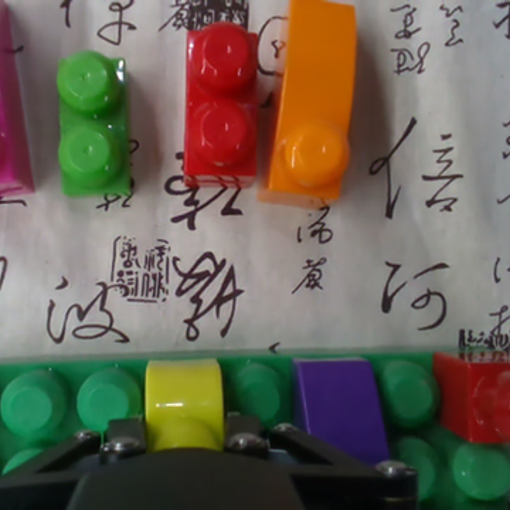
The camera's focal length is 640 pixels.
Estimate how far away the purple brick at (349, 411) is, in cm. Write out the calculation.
Physical size ≈ 3.4 cm
Endpoints: (295, 413), (381, 410)
Apparent size = √((381 − 295)² + (413 − 410)²) = 86 px
Distance from the camera = focal length × physical size ÷ apparent size = 640 × 3.4 ÷ 86 = 25.3 cm
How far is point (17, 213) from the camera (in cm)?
30.4
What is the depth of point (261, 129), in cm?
30.6
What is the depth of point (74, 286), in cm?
30.1
